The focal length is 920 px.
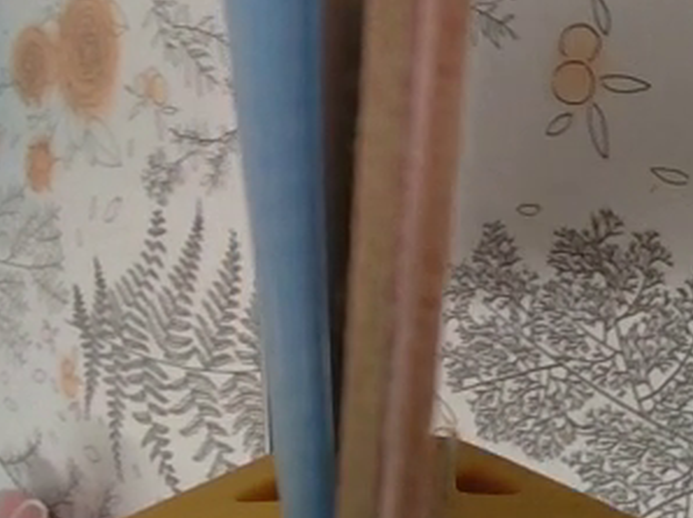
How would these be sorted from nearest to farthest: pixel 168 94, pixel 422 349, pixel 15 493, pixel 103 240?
pixel 422 349, pixel 168 94, pixel 103 240, pixel 15 493

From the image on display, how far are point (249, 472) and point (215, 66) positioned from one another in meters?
0.200

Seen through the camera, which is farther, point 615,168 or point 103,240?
point 103,240

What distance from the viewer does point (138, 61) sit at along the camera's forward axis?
11.70 inches

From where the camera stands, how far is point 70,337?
13.74 inches

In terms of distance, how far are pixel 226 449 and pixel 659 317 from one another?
15.2cm

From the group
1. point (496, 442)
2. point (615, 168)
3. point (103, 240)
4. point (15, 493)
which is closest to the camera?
point (615, 168)

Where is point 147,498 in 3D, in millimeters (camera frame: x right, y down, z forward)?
(-67, 80, 320)

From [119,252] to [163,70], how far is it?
68 mm

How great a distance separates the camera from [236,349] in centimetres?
27.5

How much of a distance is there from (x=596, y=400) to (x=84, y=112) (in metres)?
0.214

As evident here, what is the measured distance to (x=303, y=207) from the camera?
5.1cm

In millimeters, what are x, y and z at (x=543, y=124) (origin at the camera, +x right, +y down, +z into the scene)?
(41, -28, 189)

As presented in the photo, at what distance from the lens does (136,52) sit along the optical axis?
0.297 metres

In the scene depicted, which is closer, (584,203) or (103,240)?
(584,203)

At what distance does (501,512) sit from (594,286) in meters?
0.116

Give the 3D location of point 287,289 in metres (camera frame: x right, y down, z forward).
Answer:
(-0.003, 0.002, 0.052)

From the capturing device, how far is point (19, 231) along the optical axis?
37.1 cm

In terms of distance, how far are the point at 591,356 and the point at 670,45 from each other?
0.064 meters

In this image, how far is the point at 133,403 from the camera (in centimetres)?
32.2

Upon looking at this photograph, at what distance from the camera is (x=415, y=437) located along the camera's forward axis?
5.2 centimetres

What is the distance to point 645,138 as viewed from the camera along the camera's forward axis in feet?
0.569
